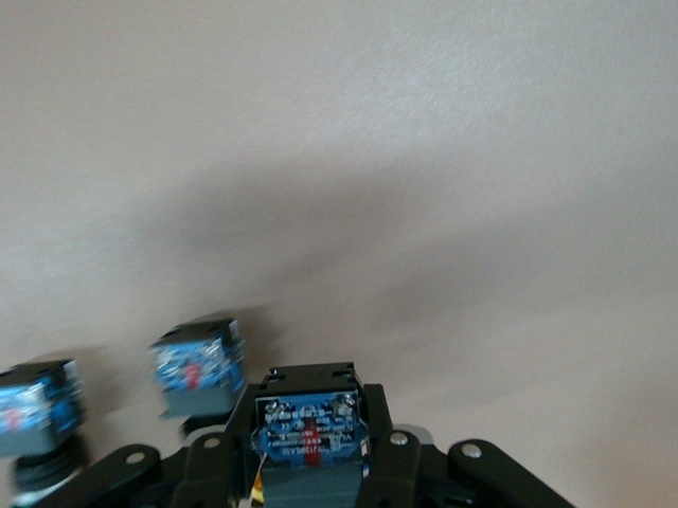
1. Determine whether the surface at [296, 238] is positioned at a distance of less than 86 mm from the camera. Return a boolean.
false
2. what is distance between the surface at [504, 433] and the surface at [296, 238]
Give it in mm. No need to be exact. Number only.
159
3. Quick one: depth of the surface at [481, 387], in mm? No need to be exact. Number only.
222
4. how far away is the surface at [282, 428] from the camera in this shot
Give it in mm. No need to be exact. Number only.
129
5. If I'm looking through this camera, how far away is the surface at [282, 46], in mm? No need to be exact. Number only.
186
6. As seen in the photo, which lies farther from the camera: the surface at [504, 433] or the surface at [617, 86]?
surface at [504, 433]
